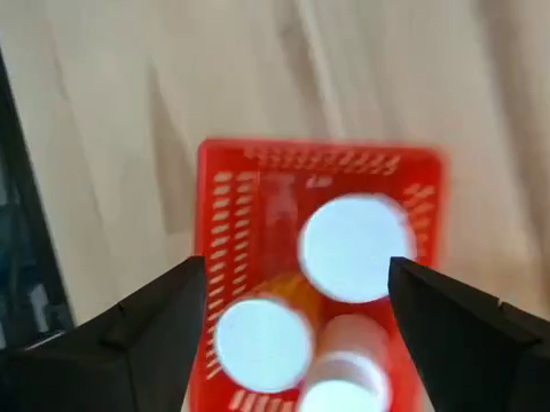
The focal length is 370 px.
You're trying to reach the red slatted plastic basket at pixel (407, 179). Move left or right?
A) right
B) left
A
Please find the distance between the white cap at pixel (356, 230) and the gripper's fingertips.
A) 3.4 inches
B) 5.6 inches
C) 2.0 inches
D) 9.4 inches
C
How far forward is the red slatted plastic basket, measured from the fingertips along where the gripper points?
A) 12.7 inches
B) 3.2 inches
C) 25.4 inches
D) 6.3 inches
B
